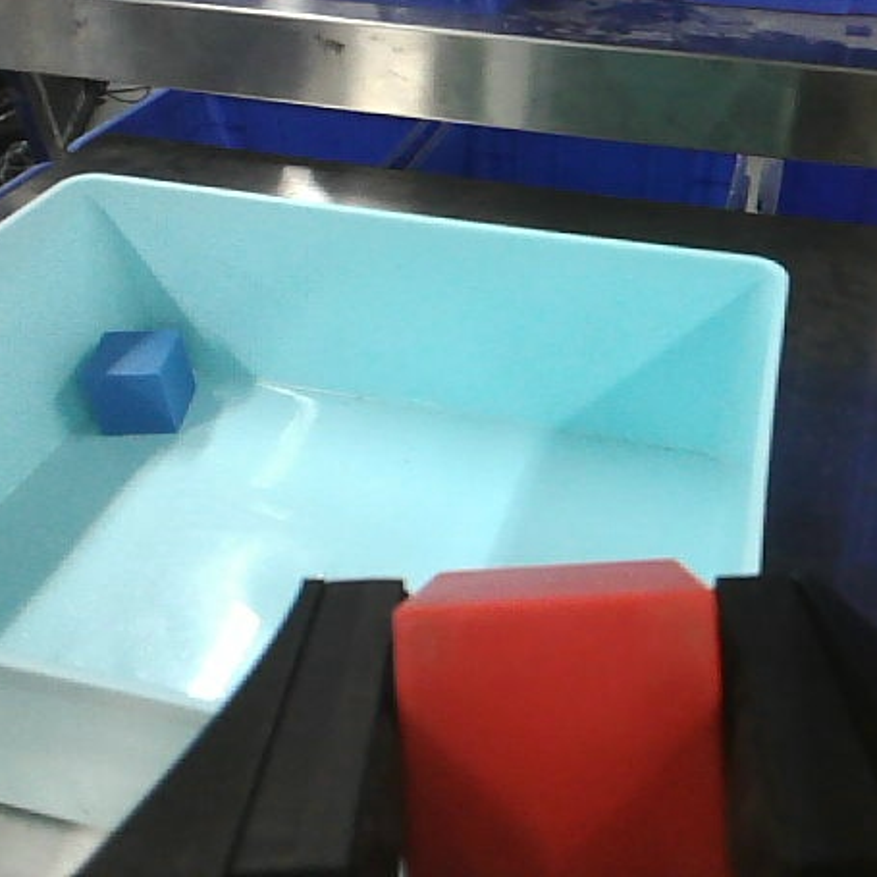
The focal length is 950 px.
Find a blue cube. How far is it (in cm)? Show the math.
Position in the image: (141, 380)
Endpoints: (132, 332), (139, 434)
Span in pixels = √((139 - 132)² + (434 - 332)²) = 102 px
Actual span ≈ 4.6 cm
Depth = focal length × actual span / span in pixels = 950 × 4.6 / 102 = 42.8 cm
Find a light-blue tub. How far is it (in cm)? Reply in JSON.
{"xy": [766, 384], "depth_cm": 31.7}
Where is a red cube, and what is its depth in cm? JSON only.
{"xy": [559, 714], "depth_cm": 9.4}
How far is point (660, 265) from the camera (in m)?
0.385
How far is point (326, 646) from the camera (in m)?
0.094
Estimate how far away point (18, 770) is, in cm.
27.8
